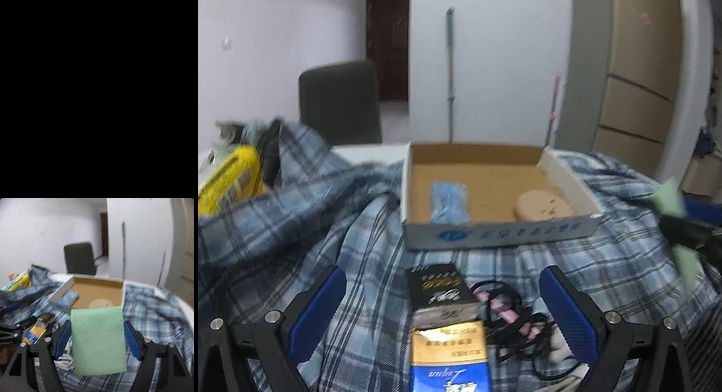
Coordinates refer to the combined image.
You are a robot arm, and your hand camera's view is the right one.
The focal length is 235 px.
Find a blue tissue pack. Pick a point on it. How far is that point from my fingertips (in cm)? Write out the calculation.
Where the fingertips would meet: at (442, 260), depth ≈ 13.1 cm
Blue tissue pack: at (449, 202), depth ≈ 26.1 cm
Ahead = object depth - fingertip depth = 26.1 - 13.1 = 13.0 cm
Right of the fingertips ≈ 0.7 cm
Down from the fingertips ≈ -3.2 cm
Total distance = √(ahead² + right² + down²) = √(13.0² + 0.7² + (-3.2)²) = 13.4 cm
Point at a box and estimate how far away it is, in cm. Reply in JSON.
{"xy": [497, 235], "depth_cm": 23.5}
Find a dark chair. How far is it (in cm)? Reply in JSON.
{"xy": [340, 102], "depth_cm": 86.5}
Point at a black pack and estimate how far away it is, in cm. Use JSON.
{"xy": [437, 287], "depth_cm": 16.8}
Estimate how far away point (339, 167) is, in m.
0.28
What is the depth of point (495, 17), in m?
1.00
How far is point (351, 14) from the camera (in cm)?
245.8
